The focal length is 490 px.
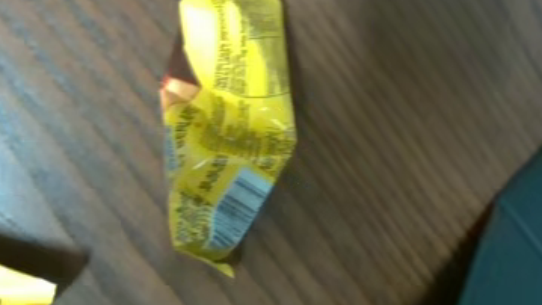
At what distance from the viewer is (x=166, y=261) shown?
0.605ft

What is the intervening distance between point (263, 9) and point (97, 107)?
0.067 meters

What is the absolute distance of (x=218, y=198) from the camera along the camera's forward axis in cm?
15.8

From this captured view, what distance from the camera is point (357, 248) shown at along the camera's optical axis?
208 mm

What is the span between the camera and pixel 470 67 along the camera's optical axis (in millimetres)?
215

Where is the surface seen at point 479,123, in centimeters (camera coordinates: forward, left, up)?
(21.9, -8.8, 1.2)

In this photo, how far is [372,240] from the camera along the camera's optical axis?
210mm

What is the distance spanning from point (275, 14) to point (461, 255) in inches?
5.32

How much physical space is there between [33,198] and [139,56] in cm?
6.3

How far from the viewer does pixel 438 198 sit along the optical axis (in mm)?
217

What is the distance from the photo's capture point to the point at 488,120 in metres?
0.220

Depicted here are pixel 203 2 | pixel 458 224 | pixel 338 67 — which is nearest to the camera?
pixel 203 2

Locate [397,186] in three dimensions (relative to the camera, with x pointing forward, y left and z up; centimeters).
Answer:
(21.0, -5.2, -1.4)

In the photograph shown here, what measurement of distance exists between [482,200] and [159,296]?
14.5 centimetres

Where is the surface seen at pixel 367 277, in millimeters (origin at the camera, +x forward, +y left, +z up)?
(211, -40, -53)

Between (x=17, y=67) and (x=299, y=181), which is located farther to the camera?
(x=299, y=181)

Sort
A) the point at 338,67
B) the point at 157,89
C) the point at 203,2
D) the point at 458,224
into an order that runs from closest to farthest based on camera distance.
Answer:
1. the point at 203,2
2. the point at 157,89
3. the point at 338,67
4. the point at 458,224

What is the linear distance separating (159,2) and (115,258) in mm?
95

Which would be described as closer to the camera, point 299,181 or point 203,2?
point 203,2

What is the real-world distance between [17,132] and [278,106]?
9.1 cm

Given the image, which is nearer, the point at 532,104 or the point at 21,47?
the point at 21,47

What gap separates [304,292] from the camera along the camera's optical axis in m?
0.203

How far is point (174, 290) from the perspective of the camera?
18.6 centimetres
